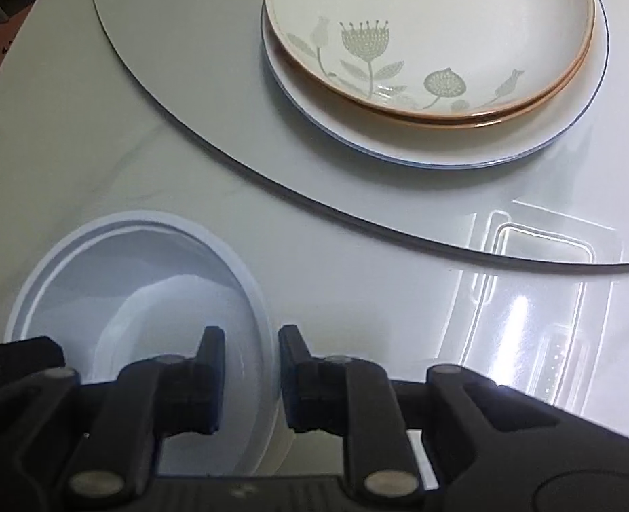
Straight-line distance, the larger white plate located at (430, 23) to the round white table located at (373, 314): 6.5 inches.
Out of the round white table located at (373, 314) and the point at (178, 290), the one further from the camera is the round white table located at (373, 314).
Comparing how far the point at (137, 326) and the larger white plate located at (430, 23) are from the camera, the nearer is the point at (137, 326).
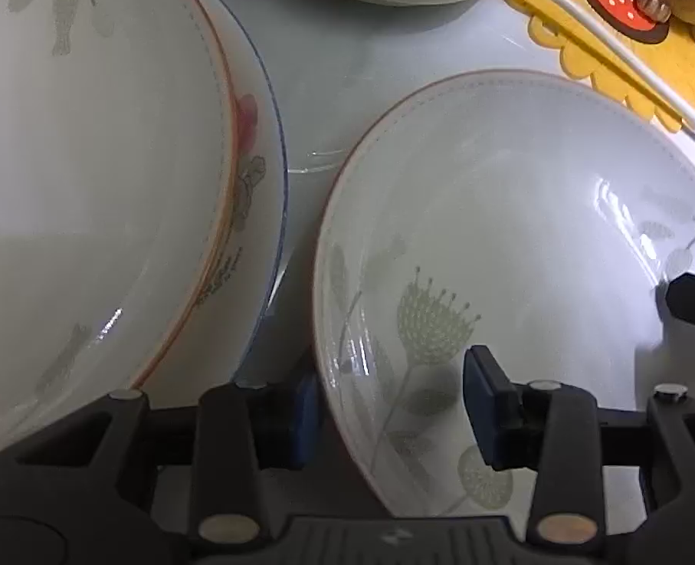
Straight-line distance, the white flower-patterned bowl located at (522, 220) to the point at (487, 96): 1.8 inches.
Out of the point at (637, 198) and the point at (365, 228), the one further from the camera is the point at (637, 198).
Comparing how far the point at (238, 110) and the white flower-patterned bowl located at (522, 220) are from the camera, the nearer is the point at (238, 110).
